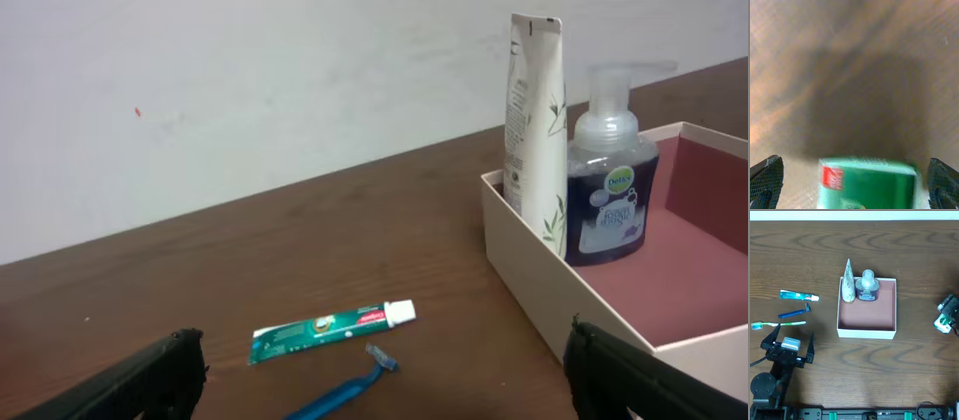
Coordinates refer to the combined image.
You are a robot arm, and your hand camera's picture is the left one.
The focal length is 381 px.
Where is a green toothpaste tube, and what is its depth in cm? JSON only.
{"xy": [331, 329], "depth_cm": 31.6}
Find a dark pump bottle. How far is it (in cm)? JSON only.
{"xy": [609, 175], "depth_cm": 28.4}
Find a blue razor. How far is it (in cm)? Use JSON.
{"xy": [350, 389], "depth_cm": 27.5}
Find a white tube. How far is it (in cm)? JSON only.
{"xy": [537, 128], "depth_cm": 24.1}
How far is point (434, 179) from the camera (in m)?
0.531
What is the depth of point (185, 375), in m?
0.086
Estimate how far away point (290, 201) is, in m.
0.561
